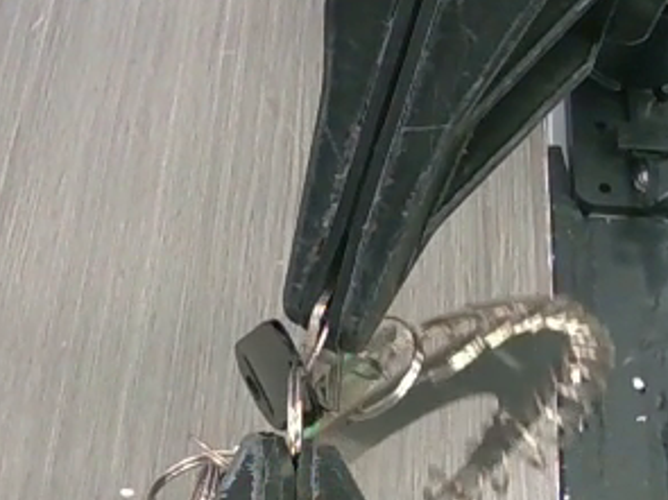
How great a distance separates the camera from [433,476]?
0.385 m

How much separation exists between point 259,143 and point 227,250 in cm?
6.7

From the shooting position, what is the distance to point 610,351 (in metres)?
0.419

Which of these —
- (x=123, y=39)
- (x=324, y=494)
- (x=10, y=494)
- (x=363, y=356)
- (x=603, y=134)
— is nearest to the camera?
(x=324, y=494)

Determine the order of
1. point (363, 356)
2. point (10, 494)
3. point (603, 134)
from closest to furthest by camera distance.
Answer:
1. point (363, 356)
2. point (10, 494)
3. point (603, 134)

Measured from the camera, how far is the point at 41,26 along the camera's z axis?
52.7cm

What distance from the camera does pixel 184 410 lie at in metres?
0.402

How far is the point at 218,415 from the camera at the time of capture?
0.400 meters

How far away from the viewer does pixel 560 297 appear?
0.434m

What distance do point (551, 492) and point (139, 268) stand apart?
223mm

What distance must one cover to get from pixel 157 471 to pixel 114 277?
4.11 inches

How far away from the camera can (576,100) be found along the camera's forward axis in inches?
19.09

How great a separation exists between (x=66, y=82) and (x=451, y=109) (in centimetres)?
41.5

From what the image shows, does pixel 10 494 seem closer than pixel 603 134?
Yes

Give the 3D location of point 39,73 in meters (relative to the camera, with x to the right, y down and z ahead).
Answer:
(-0.166, -0.098, 0.509)

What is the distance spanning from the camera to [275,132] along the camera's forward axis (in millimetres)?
487

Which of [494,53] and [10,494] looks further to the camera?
[10,494]

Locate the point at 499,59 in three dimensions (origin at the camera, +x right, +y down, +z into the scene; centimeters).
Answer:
(2.3, -2.6, 12.9)

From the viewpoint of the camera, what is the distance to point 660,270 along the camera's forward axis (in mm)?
440

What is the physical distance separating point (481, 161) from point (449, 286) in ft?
0.901

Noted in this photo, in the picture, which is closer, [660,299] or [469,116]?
[469,116]

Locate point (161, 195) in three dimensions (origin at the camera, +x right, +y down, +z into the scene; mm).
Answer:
(-89, -27, 465)

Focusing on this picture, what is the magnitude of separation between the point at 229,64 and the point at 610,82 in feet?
0.678
